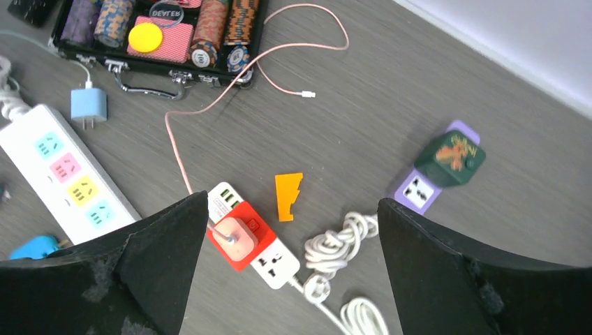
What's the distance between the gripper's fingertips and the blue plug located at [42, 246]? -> 43.5 cm
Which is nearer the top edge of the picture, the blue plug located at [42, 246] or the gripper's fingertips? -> the gripper's fingertips
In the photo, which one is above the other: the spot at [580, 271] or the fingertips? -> the fingertips
